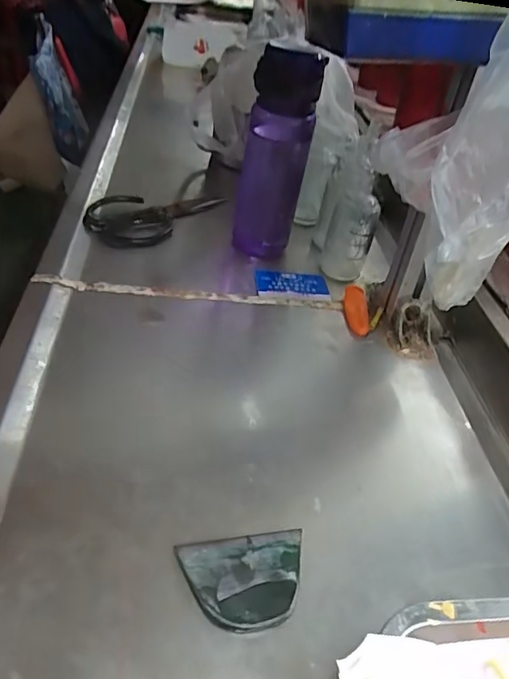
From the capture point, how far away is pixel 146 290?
56.0 centimetres

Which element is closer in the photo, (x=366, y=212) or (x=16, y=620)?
(x=16, y=620)

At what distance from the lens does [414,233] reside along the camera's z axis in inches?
20.47

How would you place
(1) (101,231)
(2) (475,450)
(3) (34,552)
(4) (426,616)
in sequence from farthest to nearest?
(1) (101,231) > (2) (475,450) > (3) (34,552) > (4) (426,616)

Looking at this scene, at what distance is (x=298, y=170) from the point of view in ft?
1.92

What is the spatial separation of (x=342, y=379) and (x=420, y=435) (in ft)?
0.36

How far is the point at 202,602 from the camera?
0.32 metres

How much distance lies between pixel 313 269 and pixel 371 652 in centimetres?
48.1

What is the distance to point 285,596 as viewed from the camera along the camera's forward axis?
326 mm

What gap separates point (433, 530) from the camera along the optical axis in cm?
60.9

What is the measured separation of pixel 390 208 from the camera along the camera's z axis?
0.88 meters

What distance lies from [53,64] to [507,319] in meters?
1.24

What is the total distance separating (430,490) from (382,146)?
1.281 feet

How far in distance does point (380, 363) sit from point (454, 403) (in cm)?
9.0

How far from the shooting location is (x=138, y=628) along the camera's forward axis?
30.6cm

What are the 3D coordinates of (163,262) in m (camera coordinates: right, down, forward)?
(-0.110, -0.094, 0.641)

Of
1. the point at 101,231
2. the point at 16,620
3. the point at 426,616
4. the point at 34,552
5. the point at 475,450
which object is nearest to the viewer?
the point at 426,616

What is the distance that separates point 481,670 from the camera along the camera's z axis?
26.6 cm

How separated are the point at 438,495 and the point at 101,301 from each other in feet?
1.42

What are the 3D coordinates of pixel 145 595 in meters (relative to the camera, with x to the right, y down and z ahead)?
(-0.066, 0.155, 0.320)

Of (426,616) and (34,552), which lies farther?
(34,552)

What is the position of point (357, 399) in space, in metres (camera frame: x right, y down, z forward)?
(0.114, 0.067, 0.587)

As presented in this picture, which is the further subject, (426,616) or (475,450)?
(475,450)
